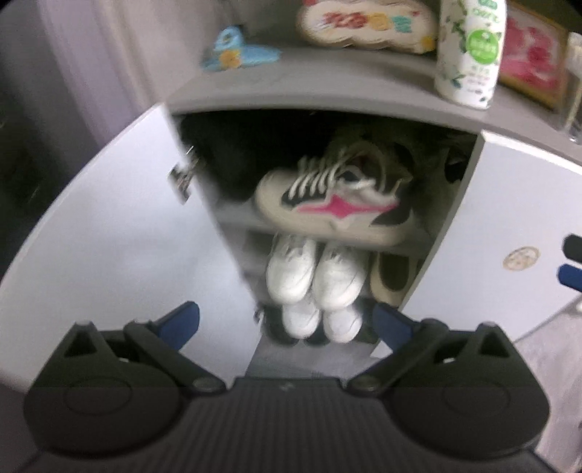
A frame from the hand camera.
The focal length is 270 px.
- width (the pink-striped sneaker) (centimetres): 11.8
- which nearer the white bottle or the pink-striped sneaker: white bottle
